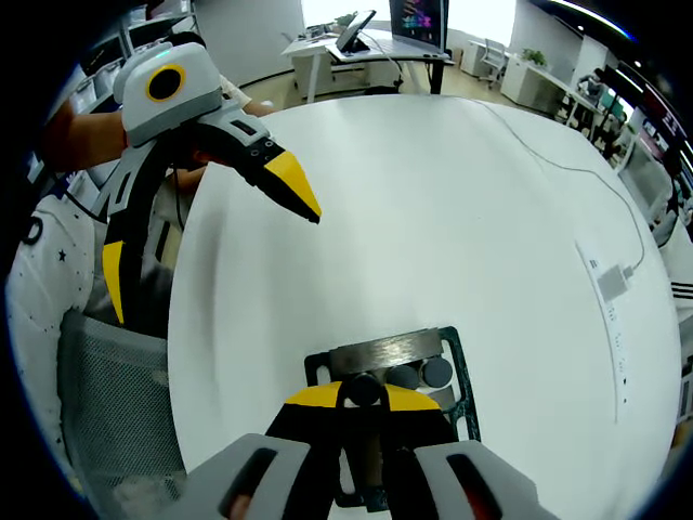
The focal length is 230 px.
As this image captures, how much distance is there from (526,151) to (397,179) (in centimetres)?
31.3

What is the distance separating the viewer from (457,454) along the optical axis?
4.9cm

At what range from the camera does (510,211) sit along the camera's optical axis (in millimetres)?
251

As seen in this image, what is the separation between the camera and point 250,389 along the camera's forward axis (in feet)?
0.60

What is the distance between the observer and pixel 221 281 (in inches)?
9.15

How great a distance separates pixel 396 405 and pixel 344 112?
47.3cm

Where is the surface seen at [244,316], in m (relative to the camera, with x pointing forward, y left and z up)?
(0.214, 0.115, -0.043)

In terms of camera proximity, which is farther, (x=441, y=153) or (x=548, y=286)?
(x=441, y=153)

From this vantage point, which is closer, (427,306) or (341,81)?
(427,306)

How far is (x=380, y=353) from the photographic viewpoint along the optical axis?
5.93 inches

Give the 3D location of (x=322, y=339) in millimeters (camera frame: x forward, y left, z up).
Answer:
(201, 31, -59)

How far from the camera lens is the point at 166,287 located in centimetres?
28.2

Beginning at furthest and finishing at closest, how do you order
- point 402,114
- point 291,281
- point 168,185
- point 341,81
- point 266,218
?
point 341,81
point 168,185
point 402,114
point 266,218
point 291,281

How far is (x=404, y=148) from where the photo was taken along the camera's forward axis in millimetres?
307

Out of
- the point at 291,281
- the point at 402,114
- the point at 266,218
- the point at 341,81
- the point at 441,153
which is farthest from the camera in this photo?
the point at 341,81

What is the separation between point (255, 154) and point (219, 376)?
0.675 feet

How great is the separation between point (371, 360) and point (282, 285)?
0.12 metres

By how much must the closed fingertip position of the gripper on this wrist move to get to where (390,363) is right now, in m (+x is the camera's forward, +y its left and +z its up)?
(0.021, -0.019, 0.002)

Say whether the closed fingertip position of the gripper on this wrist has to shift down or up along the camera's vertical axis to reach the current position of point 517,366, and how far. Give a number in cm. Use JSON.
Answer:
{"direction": "down", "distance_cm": 3.0}

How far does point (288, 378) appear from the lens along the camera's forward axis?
7.36 inches

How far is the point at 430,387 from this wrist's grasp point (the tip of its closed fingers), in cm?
4.2

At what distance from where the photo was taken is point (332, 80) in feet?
6.86

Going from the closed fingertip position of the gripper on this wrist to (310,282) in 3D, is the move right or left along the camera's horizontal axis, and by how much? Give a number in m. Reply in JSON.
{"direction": "left", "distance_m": 0.050}

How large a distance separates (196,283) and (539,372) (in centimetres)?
40.4

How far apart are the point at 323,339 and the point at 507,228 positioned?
0.826 feet

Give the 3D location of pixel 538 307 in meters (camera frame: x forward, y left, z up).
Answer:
(0.197, -0.204, -0.036)

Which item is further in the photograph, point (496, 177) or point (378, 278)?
point (496, 177)
